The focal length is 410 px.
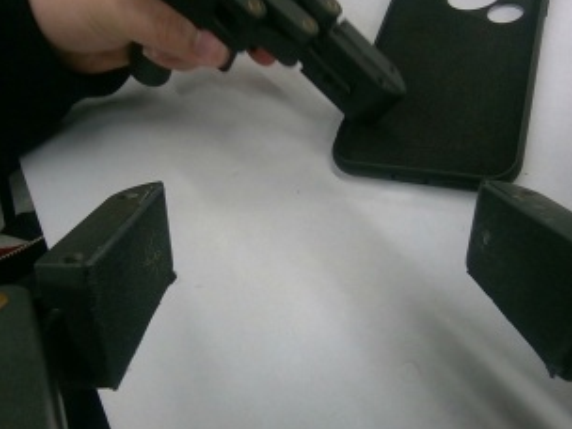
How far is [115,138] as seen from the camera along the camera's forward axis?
26.1 cm

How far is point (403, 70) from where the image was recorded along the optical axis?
20.7 cm

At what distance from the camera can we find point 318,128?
0.21 meters

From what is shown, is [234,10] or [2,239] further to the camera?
[2,239]

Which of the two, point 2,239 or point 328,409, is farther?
point 2,239

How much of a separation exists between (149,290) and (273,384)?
0.247 ft

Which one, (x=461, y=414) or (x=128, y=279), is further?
(x=461, y=414)

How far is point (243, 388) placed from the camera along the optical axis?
0.489 ft

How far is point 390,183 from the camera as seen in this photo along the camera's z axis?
17.7 cm

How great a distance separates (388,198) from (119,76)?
0.601 ft

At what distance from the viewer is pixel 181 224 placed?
0.20m

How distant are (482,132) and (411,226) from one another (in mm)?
52

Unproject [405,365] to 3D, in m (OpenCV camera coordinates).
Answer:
(0.040, 0.051, 0.136)

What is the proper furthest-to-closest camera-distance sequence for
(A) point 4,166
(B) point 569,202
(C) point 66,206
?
(A) point 4,166 → (C) point 66,206 → (B) point 569,202

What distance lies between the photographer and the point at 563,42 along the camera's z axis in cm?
18.8

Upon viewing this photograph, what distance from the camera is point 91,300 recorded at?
69 mm

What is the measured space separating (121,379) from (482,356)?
0.11 m

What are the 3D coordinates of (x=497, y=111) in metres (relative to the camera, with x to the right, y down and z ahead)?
(0.091, -0.044, 0.175)

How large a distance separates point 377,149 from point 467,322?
0.272 feet

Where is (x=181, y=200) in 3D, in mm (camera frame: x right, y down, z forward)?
(-54, -7, 212)

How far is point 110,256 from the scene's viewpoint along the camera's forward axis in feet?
0.24

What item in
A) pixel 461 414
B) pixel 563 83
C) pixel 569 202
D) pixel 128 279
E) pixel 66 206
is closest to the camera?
pixel 128 279
